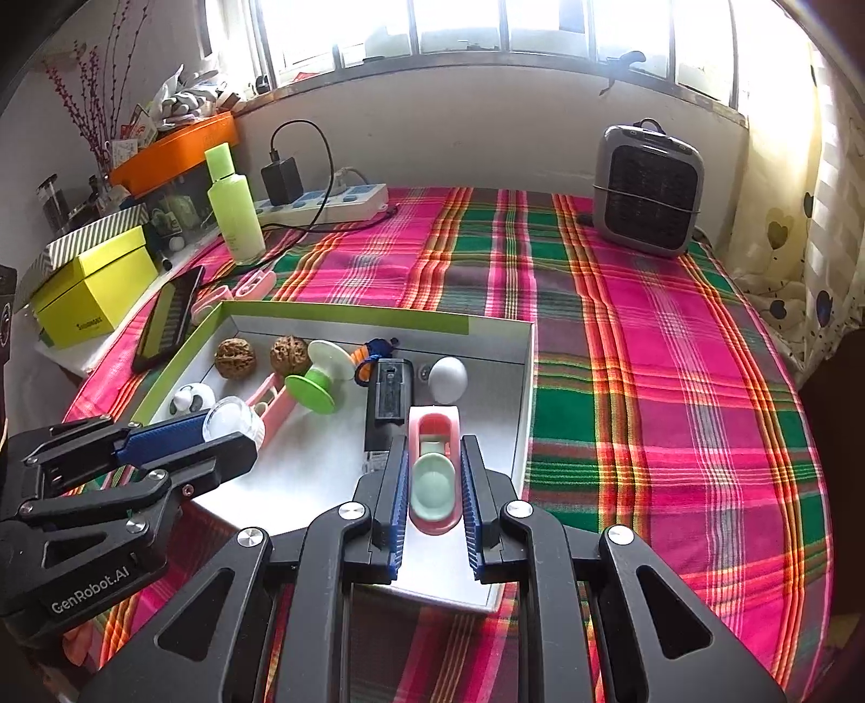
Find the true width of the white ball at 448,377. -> 2 cm
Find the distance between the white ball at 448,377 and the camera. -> 17 cm
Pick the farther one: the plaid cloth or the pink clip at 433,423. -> the plaid cloth
